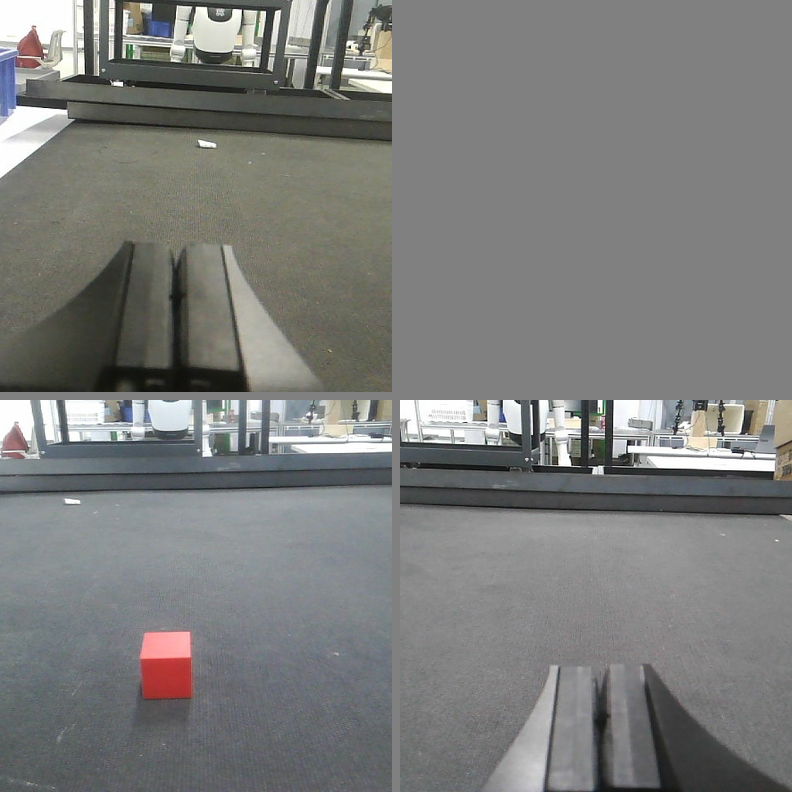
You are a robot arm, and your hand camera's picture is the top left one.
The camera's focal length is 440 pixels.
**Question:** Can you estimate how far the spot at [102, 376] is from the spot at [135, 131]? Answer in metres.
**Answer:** 0.851 metres

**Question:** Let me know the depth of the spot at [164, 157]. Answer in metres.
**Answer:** 0.743 metres

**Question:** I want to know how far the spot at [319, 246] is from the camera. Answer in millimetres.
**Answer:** 479 millimetres

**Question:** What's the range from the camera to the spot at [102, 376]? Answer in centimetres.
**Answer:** 6.4 centimetres

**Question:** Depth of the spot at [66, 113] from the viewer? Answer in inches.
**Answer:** 43.6 inches

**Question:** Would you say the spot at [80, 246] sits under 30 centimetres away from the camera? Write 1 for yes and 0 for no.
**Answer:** 0

